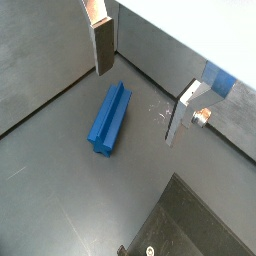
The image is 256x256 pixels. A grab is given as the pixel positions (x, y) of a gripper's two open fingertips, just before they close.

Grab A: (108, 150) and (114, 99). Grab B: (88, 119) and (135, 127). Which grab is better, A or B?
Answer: B

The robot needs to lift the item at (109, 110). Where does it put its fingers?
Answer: [[95, 115], [129, 127]]

